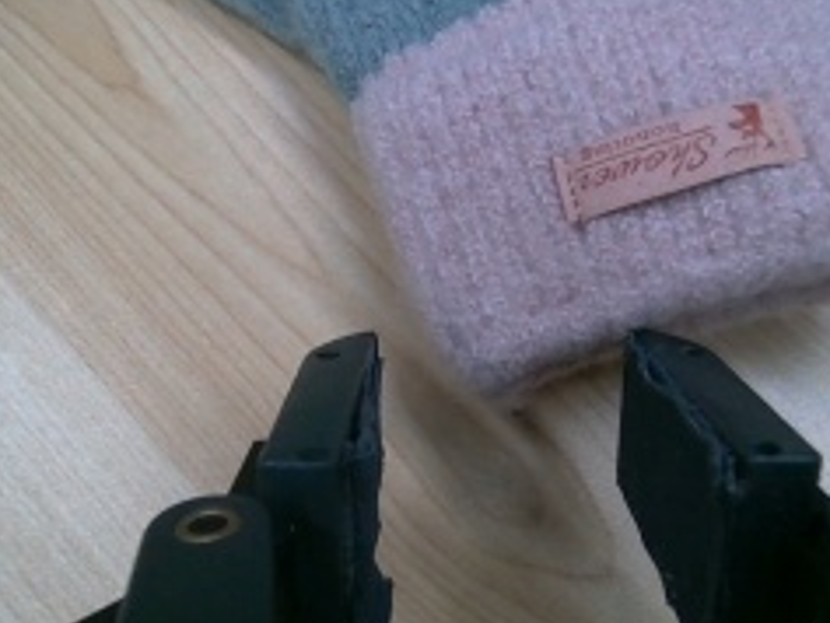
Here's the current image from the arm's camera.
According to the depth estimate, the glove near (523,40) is 109 millimetres from the camera.
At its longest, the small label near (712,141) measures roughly 30 millimetres.
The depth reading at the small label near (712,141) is 99 millimetres.
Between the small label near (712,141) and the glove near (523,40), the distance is 31 millimetres.
